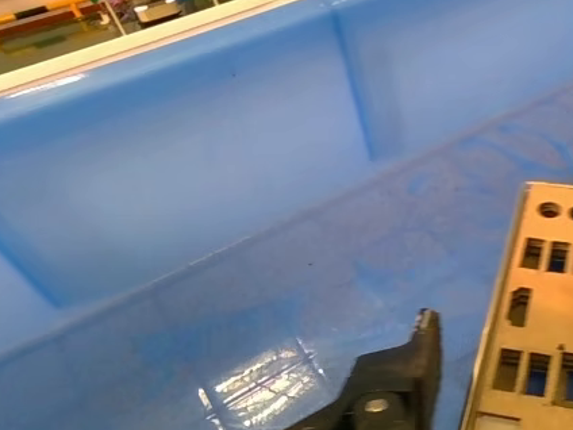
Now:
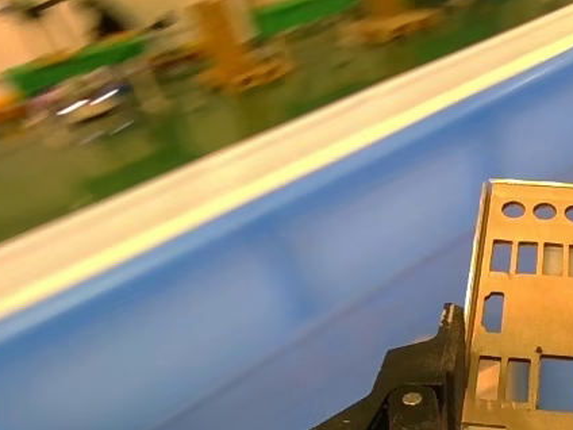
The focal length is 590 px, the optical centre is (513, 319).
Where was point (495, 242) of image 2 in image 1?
moved
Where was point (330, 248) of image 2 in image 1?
[410, 75]
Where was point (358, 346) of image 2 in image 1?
[435, 198]
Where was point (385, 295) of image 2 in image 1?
[468, 147]
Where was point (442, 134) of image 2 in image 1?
out of view
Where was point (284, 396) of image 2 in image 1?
[345, 245]
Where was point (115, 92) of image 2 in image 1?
out of view
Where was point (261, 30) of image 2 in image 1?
out of view
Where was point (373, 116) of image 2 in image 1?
out of view
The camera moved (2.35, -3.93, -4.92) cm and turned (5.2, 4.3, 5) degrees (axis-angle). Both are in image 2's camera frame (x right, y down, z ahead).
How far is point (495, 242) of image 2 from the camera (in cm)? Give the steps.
Match in image 1: it moved, so can't triangulate
Estimated depth ≈ 18.8 cm
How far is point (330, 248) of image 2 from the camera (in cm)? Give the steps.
Match in image 1: (410, 75)
Lens distortion: small
Without the rotation = (410, 75) rotated by (-5.2, -4.3, -5) degrees = (349, 144)
Parallax in y = 144 − 248 = -104 px
Pixels from centre = 144 − 319 = -175 px
Depth = (focal length × move down − pixels from centre × move ahead) ÷ parallax = (590 × (-3.93) − (-175) × (-4.92)) ÷ (-104) = (-2318.7 − 861) ÷ (-104) = -3179.7 ÷ (-104) = 30.6 cm
